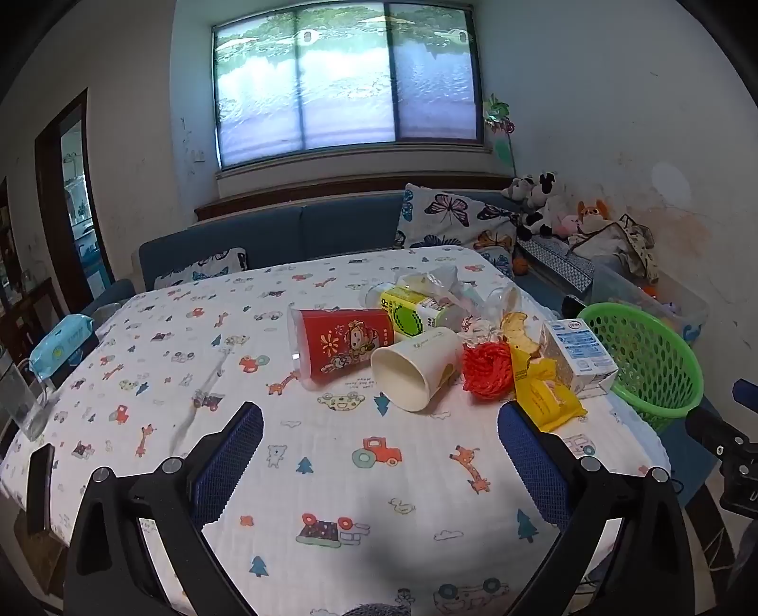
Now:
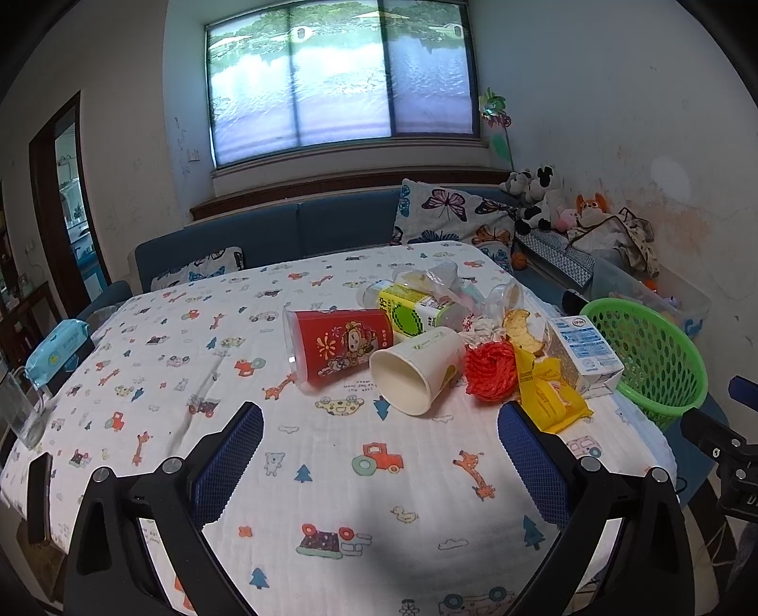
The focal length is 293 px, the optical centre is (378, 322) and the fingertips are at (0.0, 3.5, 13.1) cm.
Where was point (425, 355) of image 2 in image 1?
[424, 354]
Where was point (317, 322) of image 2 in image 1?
[321, 321]
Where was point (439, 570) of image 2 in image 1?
[434, 561]
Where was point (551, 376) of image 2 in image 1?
[546, 376]
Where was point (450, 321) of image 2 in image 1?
[449, 322]
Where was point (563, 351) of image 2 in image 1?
[559, 352]
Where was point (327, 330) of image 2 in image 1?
[330, 328]
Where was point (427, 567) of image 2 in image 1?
[423, 558]
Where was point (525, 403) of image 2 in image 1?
[522, 402]
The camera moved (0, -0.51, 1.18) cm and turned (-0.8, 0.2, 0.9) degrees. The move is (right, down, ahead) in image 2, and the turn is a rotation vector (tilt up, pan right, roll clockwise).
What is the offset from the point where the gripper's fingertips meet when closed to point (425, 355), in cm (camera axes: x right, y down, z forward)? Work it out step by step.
Same point in image 1: (424, 354)
Lens distortion: small
Without the rotation = (424, 354) rotated by (0.8, -0.2, -0.9) degrees = (423, 349)
Parallax in y = 349 − 355 = -6 px, too small to triangulate
Estimated depth ≈ 26.2 cm
Right of the camera = (x − centre x) × depth ÷ focal length = (425 − 378) × 26.2 ÷ 293 = 4.2 cm
Down from the camera = (y − centre y) × depth ÷ focal length = (355 − 322) × 26.2 ÷ 293 = 3.0 cm
From the fingertips = (right, down, depth) − fingertips = (4.2, 3.0, 26.2) − (0.0, 3.5, 13.1) = (4.2, -0.5, 13.1) cm
Would the fingertips close on that exact spot? no
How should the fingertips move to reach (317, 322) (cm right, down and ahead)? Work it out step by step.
Same point in image 1: (321, 321)
Lens distortion: small
Without the rotation = (321, 321) rotated by (0.8, -0.2, -0.9) degrees = (320, 318)
Parallax in y = 318 − 322 = -4 px, too small to triangulate
Estimated depth ≈ 29.4 cm
Right of the camera = (x − centre x) × depth ÷ focal length = (317 − 378) × 29.4 ÷ 293 = -6.1 cm
Down from the camera = (y − centre y) × depth ÷ focal length = (322 − 322) × 29.4 ÷ 293 = 0.0 cm
From the fingertips = (right, down, depth) − fingertips = (-6.1, 0.0, 29.4) − (0.0, 3.5, 13.1) = (-6.1, -3.5, 16.3) cm
Would the fingertips close on that exact spot? no
